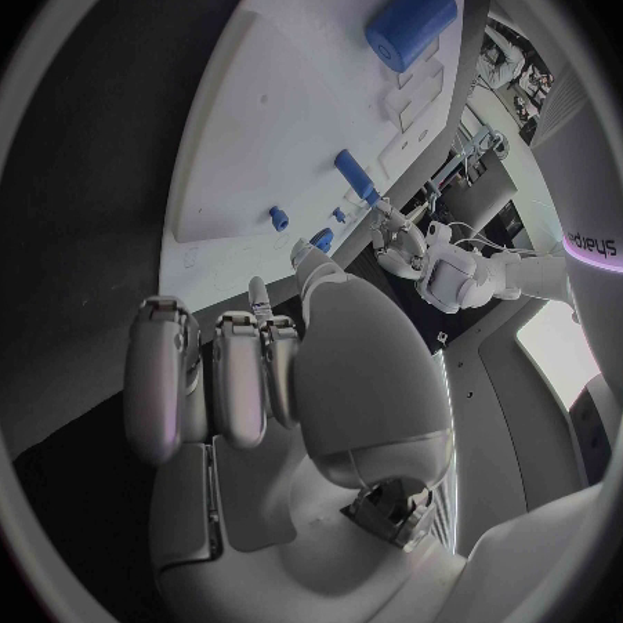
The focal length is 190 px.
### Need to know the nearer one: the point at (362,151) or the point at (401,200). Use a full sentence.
Of the two, the point at (362,151) and the point at (401,200), the one nearest the camera is the point at (362,151).

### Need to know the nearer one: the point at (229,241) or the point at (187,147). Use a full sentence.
Of the two, the point at (229,241) and the point at (187,147), the one nearest the camera is the point at (187,147).

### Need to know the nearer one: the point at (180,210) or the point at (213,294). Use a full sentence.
Of the two, the point at (180,210) and the point at (213,294), the one nearest the camera is the point at (180,210).

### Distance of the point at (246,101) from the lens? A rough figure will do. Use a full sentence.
Judging by eye, the point at (246,101) is 6 centimeters from the camera.

